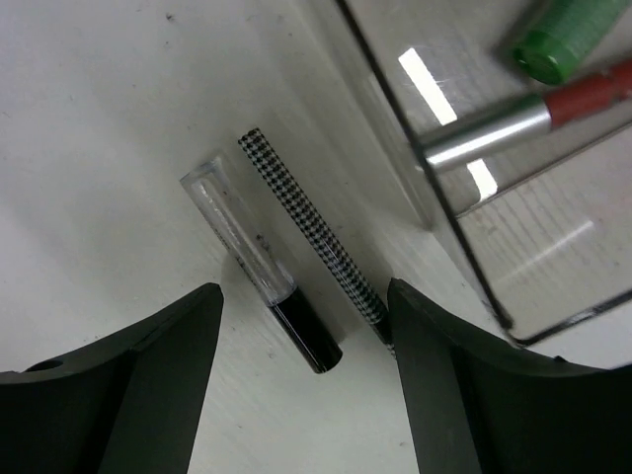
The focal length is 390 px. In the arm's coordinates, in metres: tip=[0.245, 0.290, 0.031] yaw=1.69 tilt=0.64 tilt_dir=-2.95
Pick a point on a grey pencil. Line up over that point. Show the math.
Grey pencil: at (253, 142)
Where the gripper would land: (305, 284)
Offset right in the picture ≈ -0.016 m
Offset up in the picture ≈ 0.055 m
Picture right, in the arm's axes = (cos(yaw), sin(yaw)) = (cos(1.69), sin(1.69)) = (-0.119, 0.993)
Picture up, in the arm's axes = (-sin(yaw), cos(yaw)) = (-0.993, -0.119)
Move = offset right · picture right + offset up · picture up = -0.016 · (-0.119, 0.993) + 0.055 · (-0.993, -0.119) = (-0.053, -0.022) m
New position = tip + move = (0.245, 0.290) + (-0.053, -0.022) = (0.192, 0.268) m
Distance to move = √((-0.053)² + (-0.022)²) = 0.057 m
Lined up before moving (within 0.02 m)? 0.057 ≥ 0.02, so no
